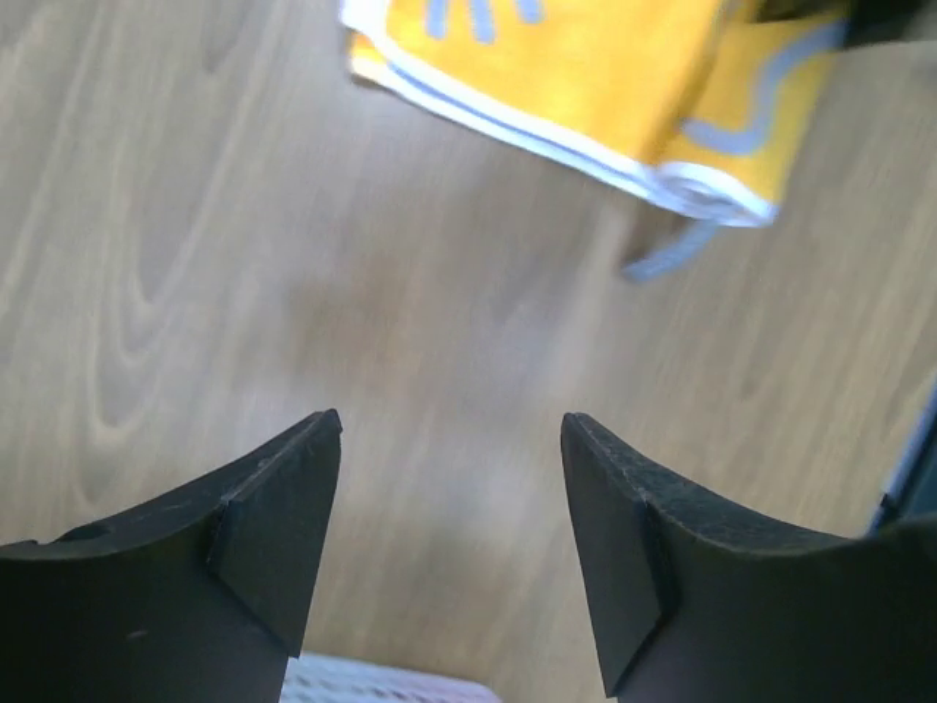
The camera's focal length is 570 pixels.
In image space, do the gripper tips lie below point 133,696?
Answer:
No.
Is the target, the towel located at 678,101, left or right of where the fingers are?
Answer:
Right, no doubt.
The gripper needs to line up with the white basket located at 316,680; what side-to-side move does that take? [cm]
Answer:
Maybe 6.8 centimeters left.
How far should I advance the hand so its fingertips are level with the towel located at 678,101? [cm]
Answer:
15.8 centimeters or so.
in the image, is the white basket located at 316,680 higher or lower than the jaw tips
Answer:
In the image, the white basket located at 316,680 appears lower than the jaw tips.
